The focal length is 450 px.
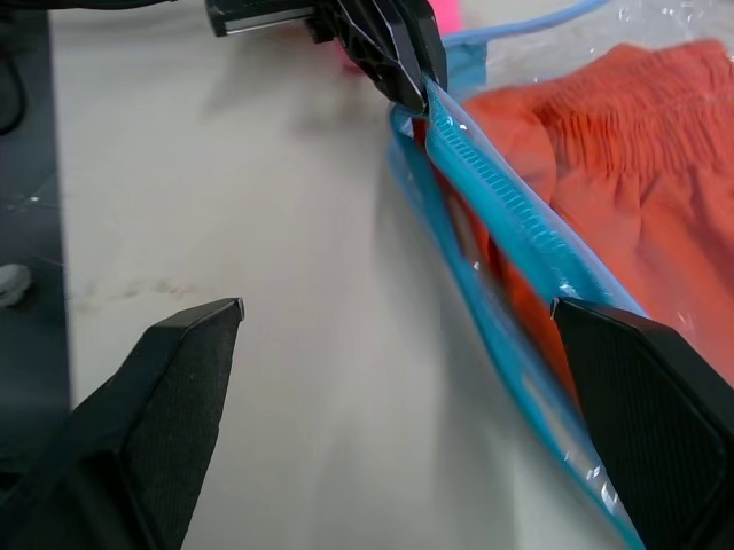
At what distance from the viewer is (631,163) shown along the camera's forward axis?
0.177 m

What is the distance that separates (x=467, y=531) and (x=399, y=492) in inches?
0.82

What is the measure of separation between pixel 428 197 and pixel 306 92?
0.106 m

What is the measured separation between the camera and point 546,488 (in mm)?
131

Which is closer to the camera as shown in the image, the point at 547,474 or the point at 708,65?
the point at 547,474

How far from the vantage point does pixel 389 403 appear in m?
0.146

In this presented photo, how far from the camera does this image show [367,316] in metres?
0.165

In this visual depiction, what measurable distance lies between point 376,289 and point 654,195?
11.1 cm

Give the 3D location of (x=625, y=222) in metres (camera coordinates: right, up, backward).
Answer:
(0.096, 0.019, -0.165)

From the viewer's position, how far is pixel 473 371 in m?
0.153

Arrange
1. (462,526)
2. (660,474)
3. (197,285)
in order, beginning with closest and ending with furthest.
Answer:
(660,474)
(462,526)
(197,285)

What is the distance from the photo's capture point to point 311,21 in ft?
0.693

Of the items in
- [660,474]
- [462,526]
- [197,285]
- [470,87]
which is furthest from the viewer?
[470,87]

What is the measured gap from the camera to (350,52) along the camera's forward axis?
18.7cm

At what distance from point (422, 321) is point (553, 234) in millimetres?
61

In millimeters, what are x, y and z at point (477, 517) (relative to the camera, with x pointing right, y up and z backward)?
(32, -69, -127)

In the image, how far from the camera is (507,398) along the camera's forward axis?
14.7 cm

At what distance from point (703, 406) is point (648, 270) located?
0.361 feet

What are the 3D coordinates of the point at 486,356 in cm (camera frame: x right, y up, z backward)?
(4.3, -2.9, -15.6)

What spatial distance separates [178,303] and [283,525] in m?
0.087

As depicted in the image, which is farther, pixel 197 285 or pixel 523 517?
pixel 197 285

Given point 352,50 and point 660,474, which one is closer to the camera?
point 660,474

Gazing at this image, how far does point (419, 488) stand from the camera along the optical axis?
0.131 metres
